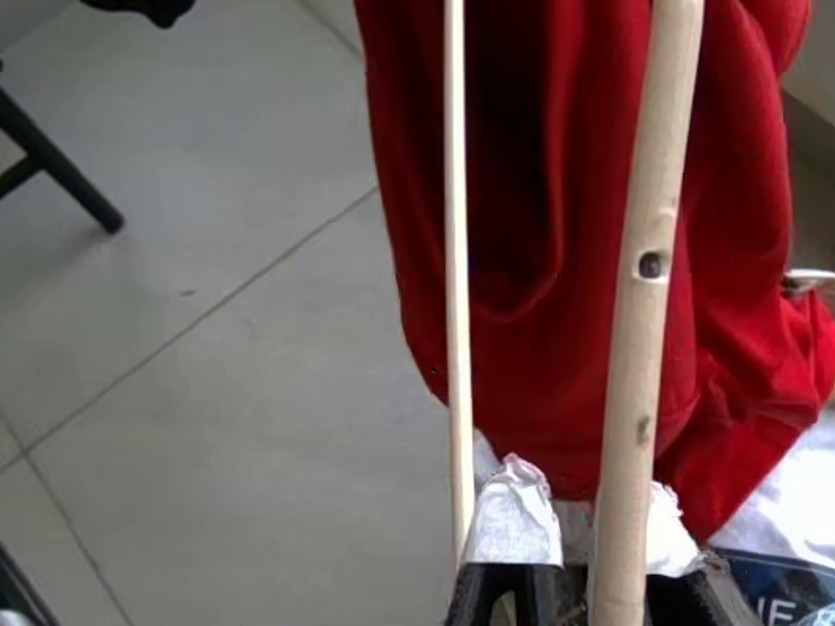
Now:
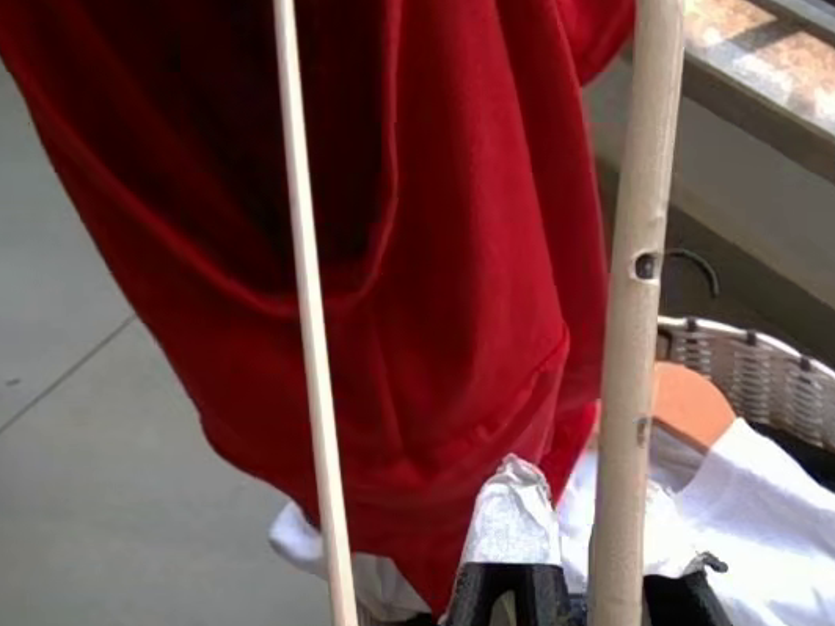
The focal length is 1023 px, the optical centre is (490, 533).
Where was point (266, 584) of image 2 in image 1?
[428, 514]
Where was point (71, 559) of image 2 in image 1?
[233, 471]
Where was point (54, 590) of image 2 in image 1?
[214, 500]
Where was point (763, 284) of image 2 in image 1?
out of view
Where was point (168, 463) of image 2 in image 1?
[334, 386]
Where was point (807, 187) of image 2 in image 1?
out of view
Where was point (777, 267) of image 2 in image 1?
out of view
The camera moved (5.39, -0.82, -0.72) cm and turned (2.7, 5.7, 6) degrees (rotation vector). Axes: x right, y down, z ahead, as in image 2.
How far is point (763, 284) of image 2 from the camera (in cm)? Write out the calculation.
Match in image 1: out of view, so can't triangulate
Depth by eye ≈ 99.7 cm
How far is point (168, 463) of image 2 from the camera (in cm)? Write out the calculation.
Match in image 1: (334, 386)
Lens distortion: small
With the camera's turn undone = (334, 386) rotated by (-2.7, -5.7, -6) degrees = (217, 455)
Parallax in x = 217 - 168 = 49 px
Pixels from centre = 217 - 490 = -273 px
Depth = (focal length * move right - pixels from centre * move ahead) / parallax = (1023 * 5.39 - (-273) * (-0.72)) / 49 = (5513.97 - 196.56) / 49 = 5317.41 / 49 = 108.5 cm
